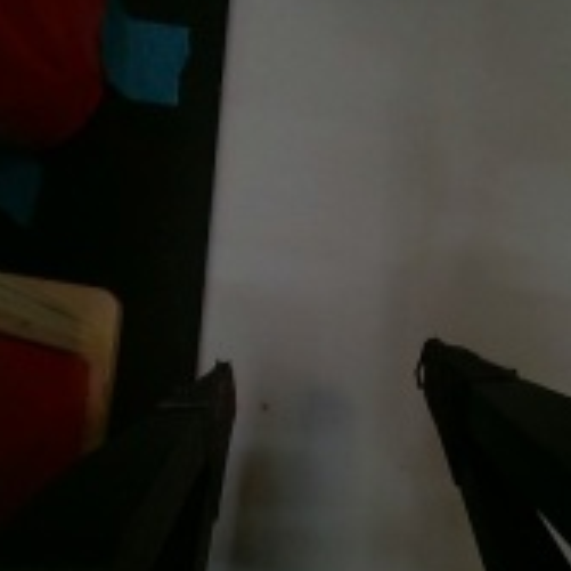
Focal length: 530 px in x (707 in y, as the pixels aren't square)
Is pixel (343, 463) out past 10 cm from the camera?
Yes.
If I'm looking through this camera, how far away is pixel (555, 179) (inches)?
7.3 in.
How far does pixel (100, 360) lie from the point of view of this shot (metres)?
0.173 m.
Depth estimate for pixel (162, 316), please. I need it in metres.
0.180 m.
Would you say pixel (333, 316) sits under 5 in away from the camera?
No.
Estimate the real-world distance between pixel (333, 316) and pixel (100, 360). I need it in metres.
0.076 m.
